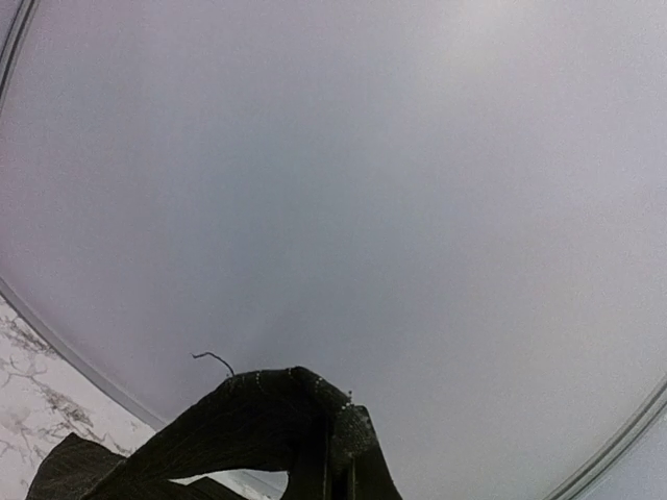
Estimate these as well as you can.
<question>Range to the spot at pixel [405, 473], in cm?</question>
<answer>approx. 45.1 cm</answer>
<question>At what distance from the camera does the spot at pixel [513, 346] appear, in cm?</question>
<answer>approx. 38.3 cm</answer>
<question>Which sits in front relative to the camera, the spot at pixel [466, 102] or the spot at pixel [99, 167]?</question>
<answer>the spot at pixel [466, 102]</answer>
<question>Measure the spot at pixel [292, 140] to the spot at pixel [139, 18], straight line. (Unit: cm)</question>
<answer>approx. 28.1 cm</answer>
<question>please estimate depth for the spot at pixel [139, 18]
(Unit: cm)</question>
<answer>approx. 36.2 cm</answer>
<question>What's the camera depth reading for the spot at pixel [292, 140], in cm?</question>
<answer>approx. 37.1 cm</answer>
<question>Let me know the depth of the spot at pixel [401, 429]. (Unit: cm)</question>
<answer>approx. 43.2 cm</answer>
